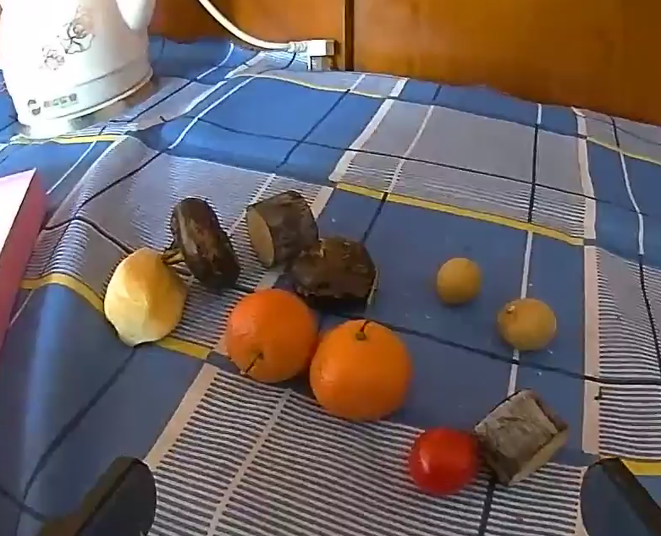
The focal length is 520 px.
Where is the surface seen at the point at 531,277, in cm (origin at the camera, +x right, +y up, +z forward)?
(11.4, -0.5, 28.2)

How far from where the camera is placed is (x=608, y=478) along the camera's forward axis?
8.7cm

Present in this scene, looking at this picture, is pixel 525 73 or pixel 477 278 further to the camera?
pixel 525 73

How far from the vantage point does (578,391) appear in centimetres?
22.2

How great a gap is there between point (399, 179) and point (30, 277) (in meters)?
0.248

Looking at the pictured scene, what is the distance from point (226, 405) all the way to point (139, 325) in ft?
0.196

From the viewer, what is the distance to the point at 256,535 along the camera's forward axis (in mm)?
169

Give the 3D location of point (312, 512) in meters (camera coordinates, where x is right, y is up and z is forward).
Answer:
(-0.008, -0.090, 0.178)

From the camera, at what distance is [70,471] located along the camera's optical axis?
0.177 m

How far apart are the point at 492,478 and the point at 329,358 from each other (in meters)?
0.082

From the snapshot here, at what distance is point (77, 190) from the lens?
0.330m

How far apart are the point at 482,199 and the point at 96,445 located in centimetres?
27.4

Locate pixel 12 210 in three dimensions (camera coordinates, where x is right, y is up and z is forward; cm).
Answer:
(-23.3, 4.6, 32.8)

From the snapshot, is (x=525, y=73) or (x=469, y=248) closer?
(x=469, y=248)

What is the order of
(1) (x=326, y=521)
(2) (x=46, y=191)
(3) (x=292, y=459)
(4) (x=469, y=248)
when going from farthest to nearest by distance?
1. (2) (x=46, y=191)
2. (4) (x=469, y=248)
3. (3) (x=292, y=459)
4. (1) (x=326, y=521)

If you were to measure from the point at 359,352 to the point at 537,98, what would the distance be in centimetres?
41.6

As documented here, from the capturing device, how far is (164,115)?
0.444m

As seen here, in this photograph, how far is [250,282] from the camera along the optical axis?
27.9 centimetres

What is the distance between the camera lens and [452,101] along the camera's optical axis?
1.486ft

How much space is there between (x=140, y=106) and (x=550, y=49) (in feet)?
1.334

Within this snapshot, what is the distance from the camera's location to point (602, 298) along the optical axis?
0.876ft

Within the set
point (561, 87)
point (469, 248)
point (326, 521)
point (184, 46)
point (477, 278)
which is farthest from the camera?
point (184, 46)
